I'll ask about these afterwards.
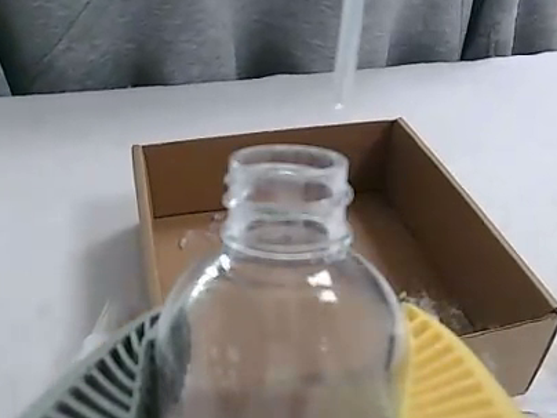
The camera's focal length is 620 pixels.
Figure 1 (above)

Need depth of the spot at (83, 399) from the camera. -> 93 mm
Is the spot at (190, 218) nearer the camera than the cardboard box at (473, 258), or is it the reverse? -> the cardboard box at (473, 258)
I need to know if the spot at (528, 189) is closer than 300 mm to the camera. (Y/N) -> N
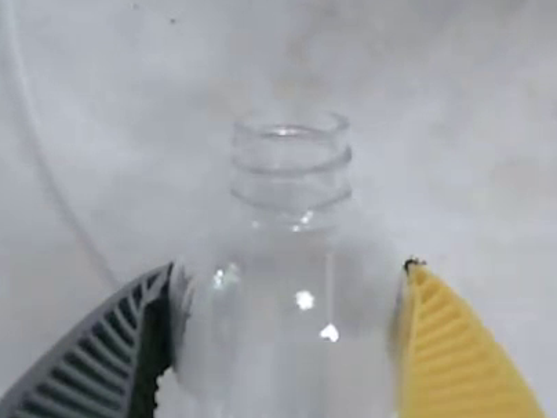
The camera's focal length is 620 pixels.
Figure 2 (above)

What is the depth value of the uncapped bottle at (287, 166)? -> 126 mm
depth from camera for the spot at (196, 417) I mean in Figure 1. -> 102 mm
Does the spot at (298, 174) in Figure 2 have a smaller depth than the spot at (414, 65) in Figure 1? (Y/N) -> Y
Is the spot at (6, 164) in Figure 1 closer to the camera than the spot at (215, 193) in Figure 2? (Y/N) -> N
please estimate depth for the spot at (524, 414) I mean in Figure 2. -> 91 mm
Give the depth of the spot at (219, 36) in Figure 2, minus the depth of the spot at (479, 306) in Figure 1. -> -189 mm
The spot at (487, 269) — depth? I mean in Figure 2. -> 136 mm
